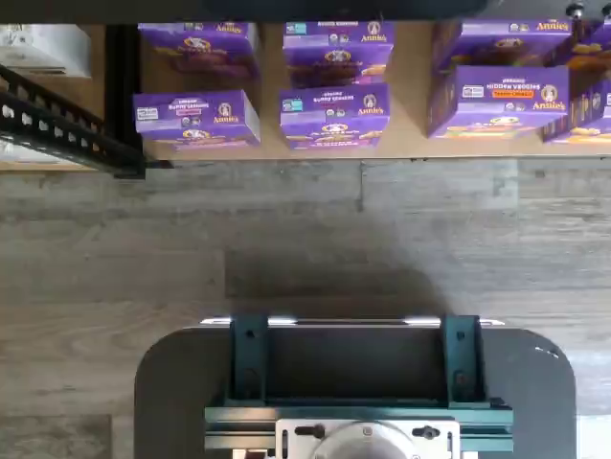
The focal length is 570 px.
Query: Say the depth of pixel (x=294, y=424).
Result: 23.3 in or so.
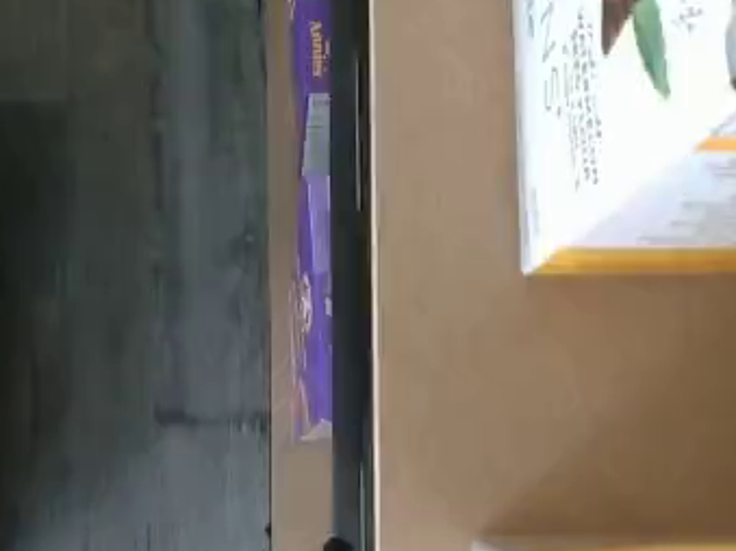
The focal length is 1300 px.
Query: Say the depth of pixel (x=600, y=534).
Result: 9.7 in or so.
